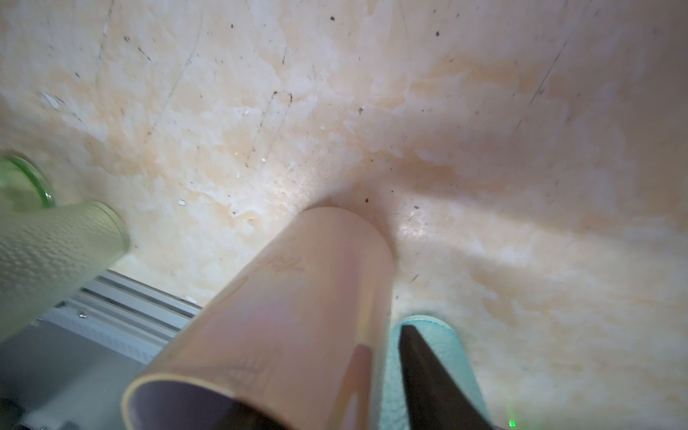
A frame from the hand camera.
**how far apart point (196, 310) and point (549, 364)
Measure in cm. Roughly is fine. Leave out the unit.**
30

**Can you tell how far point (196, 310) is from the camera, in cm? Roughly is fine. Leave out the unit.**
24

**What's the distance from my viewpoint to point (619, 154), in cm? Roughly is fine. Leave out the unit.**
12

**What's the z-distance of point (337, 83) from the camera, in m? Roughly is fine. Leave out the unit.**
0.14

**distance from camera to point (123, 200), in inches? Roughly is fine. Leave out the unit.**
8

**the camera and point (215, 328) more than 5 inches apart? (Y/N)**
N

